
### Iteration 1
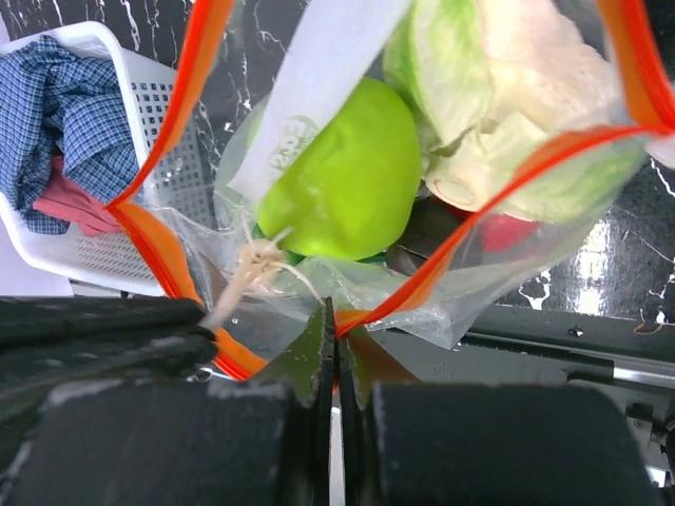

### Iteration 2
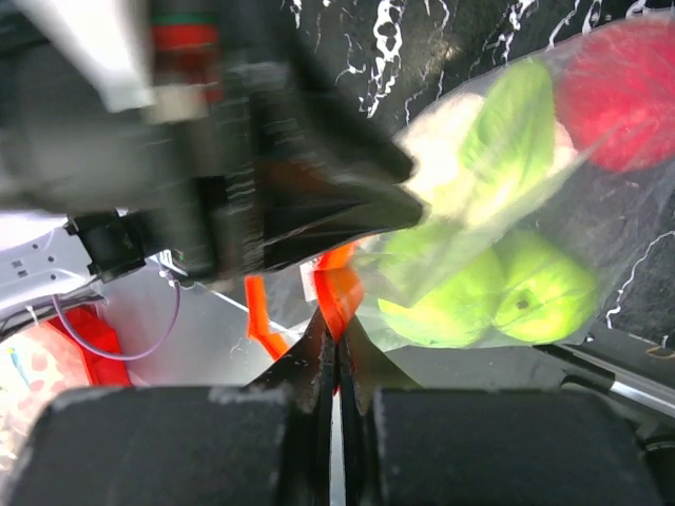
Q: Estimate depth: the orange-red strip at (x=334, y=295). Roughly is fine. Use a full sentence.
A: In this image, the depth of the orange-red strip at (x=334, y=295) is roughly 5 inches.
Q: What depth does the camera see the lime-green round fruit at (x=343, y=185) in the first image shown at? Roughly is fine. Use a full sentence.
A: Along the camera's viewing axis, the lime-green round fruit at (x=343, y=185) in the first image shown is 6 inches out.
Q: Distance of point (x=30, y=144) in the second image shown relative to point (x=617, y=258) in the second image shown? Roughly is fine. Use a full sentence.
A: The segment joining point (x=617, y=258) in the second image shown and point (x=30, y=144) in the second image shown has a length of 13 inches.
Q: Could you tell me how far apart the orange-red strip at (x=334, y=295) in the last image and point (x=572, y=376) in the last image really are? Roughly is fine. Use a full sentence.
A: Taking depth into account, the orange-red strip at (x=334, y=295) in the last image and point (x=572, y=376) in the last image are 12 inches apart.
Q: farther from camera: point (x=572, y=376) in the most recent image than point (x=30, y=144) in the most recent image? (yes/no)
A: Yes.
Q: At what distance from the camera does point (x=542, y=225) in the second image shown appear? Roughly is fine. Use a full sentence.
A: Seen from the camera, point (x=542, y=225) in the second image shown lies at a depth of 10 inches.
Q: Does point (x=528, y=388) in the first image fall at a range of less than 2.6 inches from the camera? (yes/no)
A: Yes.
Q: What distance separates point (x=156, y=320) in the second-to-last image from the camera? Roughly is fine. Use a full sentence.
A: Measured from the camera, point (x=156, y=320) in the second-to-last image is 4 inches away.
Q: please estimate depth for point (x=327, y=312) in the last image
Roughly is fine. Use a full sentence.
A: From where the picture was taken, point (x=327, y=312) in the last image is about 5 inches away.
